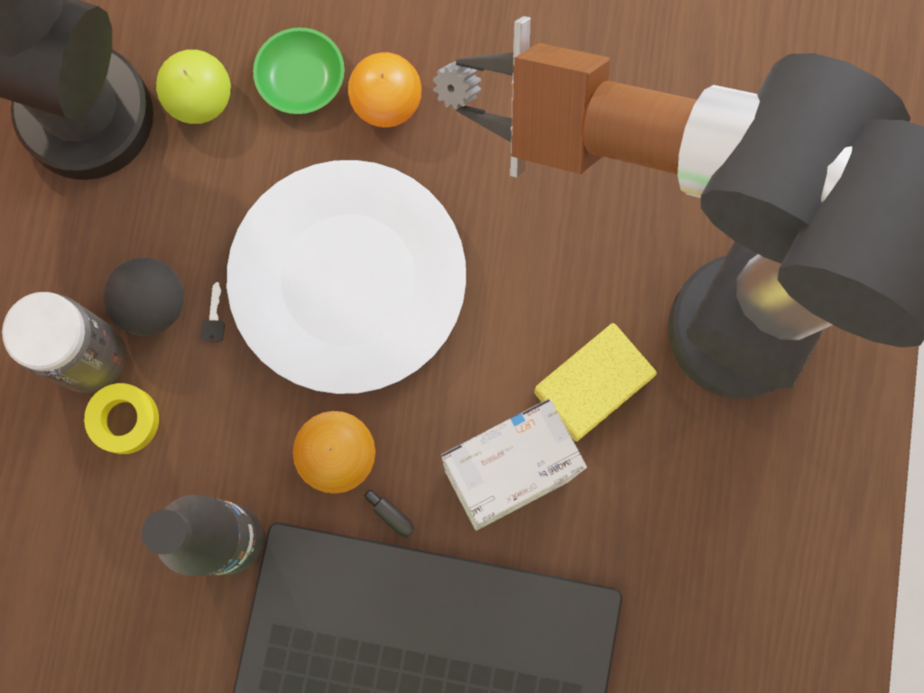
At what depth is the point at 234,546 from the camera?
93.1 cm

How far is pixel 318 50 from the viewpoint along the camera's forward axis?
1128 mm

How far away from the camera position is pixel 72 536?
1060mm

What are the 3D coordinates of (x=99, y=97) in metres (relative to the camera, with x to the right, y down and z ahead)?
(-0.307, -0.211, 1.047)

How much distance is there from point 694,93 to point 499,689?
1.825 ft

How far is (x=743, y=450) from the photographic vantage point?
1.07 m

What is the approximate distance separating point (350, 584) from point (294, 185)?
351 millimetres

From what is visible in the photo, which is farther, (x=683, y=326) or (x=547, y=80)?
(x=683, y=326)

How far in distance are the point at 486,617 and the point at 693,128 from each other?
46.3cm

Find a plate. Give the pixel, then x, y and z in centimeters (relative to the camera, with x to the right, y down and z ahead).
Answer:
[346, 276], at (-10.3, -6.2, 109.4)

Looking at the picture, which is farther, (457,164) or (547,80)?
(457,164)

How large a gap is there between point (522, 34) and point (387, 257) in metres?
0.31

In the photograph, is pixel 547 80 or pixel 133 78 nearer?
pixel 547 80

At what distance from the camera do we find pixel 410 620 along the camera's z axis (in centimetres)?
103.5

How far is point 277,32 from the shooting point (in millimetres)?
1138

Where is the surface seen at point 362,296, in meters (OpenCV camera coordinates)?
(-0.088, -0.044, 1.091)

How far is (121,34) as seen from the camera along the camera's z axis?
44.82 inches

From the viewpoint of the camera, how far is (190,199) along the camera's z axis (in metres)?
1.11
